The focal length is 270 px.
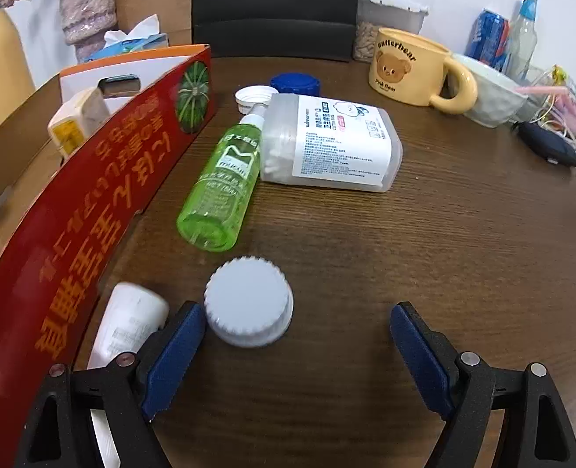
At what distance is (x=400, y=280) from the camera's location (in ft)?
0.44

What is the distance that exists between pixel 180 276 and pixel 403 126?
231mm

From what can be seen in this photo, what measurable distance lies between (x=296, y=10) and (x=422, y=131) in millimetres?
261

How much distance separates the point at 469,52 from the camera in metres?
0.34

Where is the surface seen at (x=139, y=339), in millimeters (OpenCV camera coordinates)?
(-59, 42, 90)

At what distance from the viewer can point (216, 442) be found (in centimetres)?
8.6

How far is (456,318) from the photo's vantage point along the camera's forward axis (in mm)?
119

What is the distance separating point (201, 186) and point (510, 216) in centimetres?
22.6

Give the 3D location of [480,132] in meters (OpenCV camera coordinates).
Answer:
(0.228, -0.121, 0.245)

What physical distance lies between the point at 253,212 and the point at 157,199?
6.7cm

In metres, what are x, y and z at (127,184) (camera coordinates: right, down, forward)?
(-0.092, -0.027, 0.133)

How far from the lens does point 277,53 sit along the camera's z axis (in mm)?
348

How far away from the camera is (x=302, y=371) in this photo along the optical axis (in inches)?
4.20

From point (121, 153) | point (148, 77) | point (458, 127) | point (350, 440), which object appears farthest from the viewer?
point (458, 127)

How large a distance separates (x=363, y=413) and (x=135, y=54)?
318 mm

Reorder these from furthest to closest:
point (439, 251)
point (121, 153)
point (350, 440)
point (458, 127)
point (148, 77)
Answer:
point (458, 127) > point (148, 77) > point (439, 251) > point (121, 153) > point (350, 440)

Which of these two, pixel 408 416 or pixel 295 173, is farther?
pixel 295 173

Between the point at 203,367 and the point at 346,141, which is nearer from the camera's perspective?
the point at 203,367

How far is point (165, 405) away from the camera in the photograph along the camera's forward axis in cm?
6.6

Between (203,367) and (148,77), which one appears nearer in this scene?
(203,367)

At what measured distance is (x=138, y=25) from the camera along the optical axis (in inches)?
13.04

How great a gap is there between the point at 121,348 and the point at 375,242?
0.451ft

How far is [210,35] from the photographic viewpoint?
32.9cm
